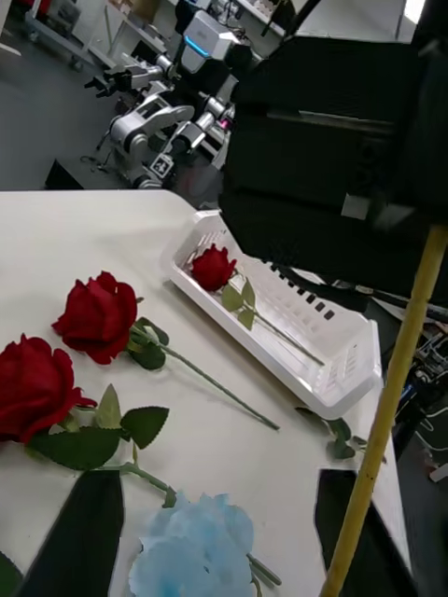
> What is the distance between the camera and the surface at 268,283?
I'd estimate 77.5 centimetres.
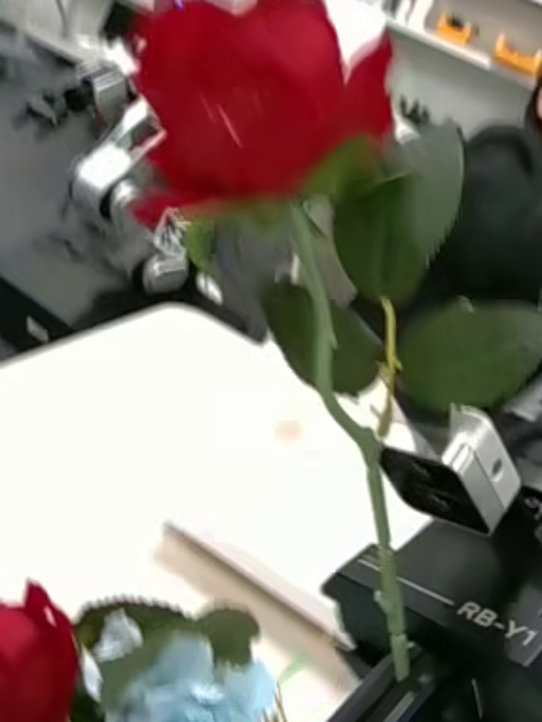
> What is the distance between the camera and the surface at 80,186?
I'd estimate 199.8 centimetres.
